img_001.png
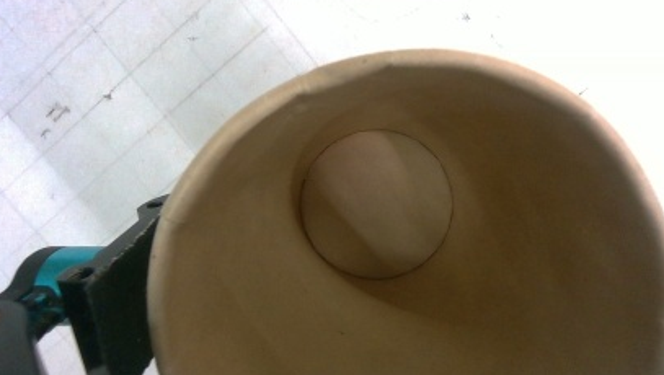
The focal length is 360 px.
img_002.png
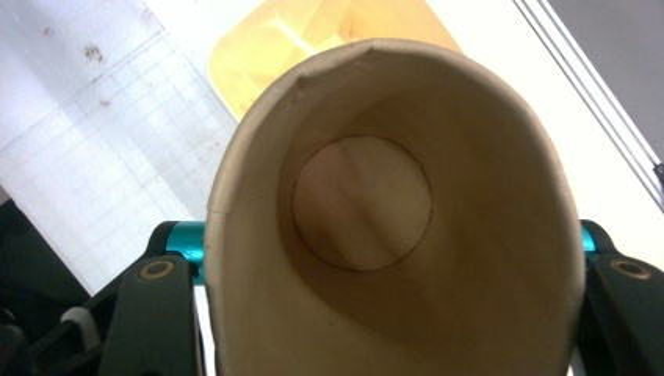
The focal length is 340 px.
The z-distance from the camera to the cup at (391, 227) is 147 mm.
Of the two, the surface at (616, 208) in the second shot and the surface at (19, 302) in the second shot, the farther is the surface at (19, 302) in the second shot.
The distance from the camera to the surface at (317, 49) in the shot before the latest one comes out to 118 mm.
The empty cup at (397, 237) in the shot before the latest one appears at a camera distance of 123 mm.
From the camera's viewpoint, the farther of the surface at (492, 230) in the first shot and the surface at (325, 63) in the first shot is the surface at (325, 63) in the first shot.
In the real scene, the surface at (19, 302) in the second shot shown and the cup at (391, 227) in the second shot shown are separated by 633 mm, point to point.
